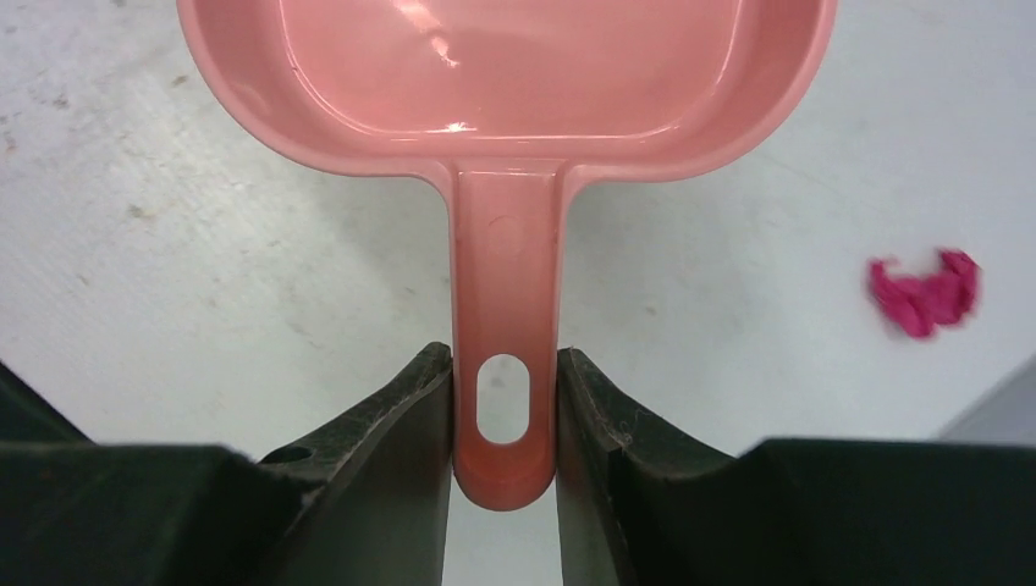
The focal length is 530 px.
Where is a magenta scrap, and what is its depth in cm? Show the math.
Position in the image: (925, 294)
Edge pixels: (876, 303), (978, 287)
Span in the image = √((978 − 876)² + (303 − 287)²) = 103 px
True span ≈ 6.5 cm
Distance from the camera = focal length × true span / span in the image = 530 × 6.5 / 103 = 33.4 cm
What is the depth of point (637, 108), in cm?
13.1
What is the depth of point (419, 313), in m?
0.29
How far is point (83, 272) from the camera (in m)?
0.25
